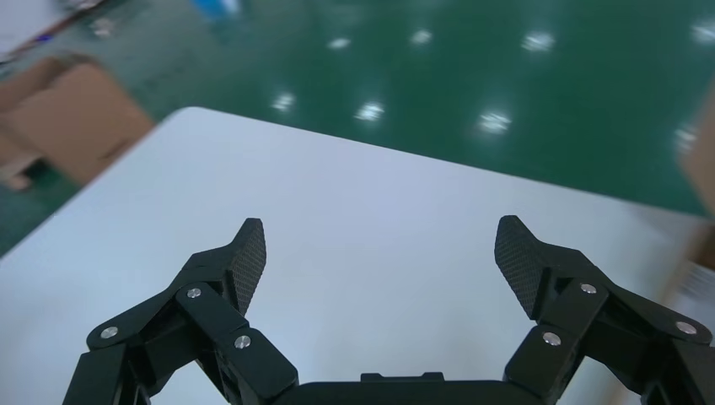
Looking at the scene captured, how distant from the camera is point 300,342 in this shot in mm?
374

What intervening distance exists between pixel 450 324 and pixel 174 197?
48.2 centimetres

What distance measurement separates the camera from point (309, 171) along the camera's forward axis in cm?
52.1

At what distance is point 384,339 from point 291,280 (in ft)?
0.435

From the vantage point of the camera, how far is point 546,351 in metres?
0.076

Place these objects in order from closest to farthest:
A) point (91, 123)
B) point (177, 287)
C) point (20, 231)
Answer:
point (177, 287)
point (91, 123)
point (20, 231)

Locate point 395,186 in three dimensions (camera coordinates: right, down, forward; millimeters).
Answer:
(43, -25, 452)

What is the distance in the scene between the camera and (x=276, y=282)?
16.80 inches

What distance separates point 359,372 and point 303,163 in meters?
0.305

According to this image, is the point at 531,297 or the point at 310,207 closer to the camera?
the point at 531,297

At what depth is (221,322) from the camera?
0.087m

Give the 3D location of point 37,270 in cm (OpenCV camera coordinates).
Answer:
(-54.1, 10.7, 61.2)

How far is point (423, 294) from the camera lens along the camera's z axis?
0.357 metres

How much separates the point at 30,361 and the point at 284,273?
37.8 centimetres

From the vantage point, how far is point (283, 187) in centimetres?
52.0

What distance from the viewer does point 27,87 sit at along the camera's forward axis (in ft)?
4.160

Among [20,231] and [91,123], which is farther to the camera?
[20,231]

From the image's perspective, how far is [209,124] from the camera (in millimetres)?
700

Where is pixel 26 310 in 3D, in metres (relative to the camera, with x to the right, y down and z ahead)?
(-0.507, 0.159, 0.555)

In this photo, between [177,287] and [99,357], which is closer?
[99,357]

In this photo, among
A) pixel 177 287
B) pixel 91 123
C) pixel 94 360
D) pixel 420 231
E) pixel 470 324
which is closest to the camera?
pixel 94 360

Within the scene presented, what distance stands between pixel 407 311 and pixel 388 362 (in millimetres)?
49

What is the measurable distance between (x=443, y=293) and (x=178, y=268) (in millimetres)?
355
